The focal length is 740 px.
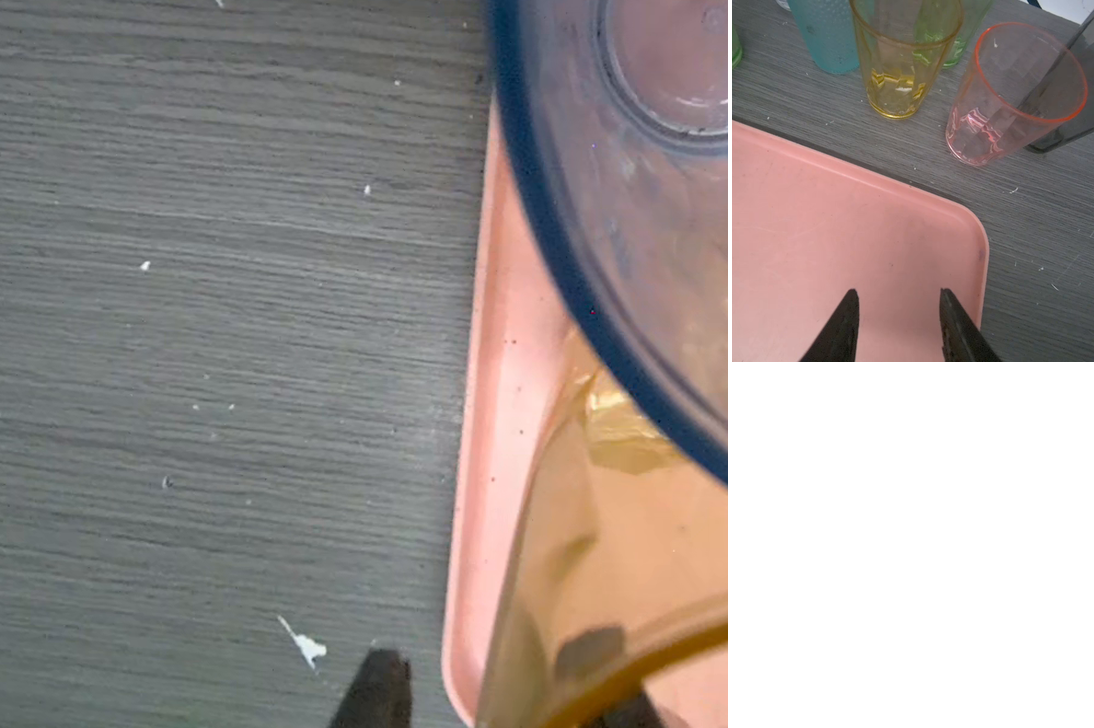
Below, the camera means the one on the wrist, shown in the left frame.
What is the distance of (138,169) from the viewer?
0.211 m

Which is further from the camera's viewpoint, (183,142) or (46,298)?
(46,298)

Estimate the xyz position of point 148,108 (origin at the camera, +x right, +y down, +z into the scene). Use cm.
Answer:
(-5.6, -6.5, 20.4)

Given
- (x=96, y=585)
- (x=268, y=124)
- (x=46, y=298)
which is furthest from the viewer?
(x=96, y=585)

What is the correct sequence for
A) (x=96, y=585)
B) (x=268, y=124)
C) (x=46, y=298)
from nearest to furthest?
(x=268, y=124), (x=46, y=298), (x=96, y=585)

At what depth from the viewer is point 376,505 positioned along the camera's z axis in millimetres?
235

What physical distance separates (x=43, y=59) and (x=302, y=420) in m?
0.116

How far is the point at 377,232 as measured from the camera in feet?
0.661

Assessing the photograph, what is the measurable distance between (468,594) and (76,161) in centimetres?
16.6

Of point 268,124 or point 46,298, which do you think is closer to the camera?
point 268,124

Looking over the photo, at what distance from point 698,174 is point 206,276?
138 millimetres

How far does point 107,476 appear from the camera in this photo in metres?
0.253

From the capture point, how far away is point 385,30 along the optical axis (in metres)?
0.181

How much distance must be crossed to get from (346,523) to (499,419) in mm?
61

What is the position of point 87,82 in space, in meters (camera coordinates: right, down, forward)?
(-0.072, -0.072, 0.205)

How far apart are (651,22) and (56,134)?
16.1cm

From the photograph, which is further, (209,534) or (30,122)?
(209,534)

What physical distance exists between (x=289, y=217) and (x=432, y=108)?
0.049 metres

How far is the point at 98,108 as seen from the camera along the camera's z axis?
0.207 m

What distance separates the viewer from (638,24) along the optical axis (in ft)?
0.539

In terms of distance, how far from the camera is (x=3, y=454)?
0.849 ft

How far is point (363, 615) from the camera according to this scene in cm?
25.1

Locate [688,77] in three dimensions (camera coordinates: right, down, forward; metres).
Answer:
(0.081, -0.066, 0.166)
